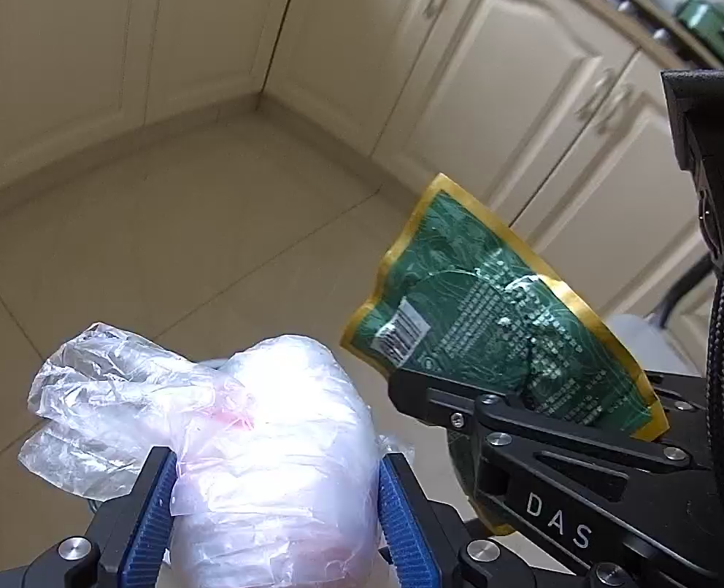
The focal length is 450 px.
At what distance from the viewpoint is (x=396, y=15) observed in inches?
40.67

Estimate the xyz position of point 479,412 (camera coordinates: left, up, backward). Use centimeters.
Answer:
(-3.6, -3.4, -13.2)

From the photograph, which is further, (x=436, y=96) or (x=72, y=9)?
(x=436, y=96)

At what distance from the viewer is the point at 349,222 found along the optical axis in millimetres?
1241

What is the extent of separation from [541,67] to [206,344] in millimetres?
958

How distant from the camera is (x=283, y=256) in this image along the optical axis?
42.49 inches

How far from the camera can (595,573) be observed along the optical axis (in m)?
0.068

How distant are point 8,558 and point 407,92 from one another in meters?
1.344

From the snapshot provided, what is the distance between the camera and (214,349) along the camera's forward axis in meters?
0.869

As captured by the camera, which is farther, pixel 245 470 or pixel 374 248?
pixel 374 248

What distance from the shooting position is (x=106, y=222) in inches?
37.12

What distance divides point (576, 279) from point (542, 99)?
0.460 m

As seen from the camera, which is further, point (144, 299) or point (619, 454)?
point (144, 299)

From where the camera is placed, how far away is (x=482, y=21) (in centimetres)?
93.0

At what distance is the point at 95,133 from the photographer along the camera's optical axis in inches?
37.20

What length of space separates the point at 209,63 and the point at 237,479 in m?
1.266

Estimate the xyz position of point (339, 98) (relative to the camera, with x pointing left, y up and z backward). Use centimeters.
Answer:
(4.7, 57.4, -127.8)

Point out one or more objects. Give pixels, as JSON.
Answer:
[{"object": "flat green wrapper", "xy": [493, 316]}, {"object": "crumpled clear plastic bag", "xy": [266, 462]}]
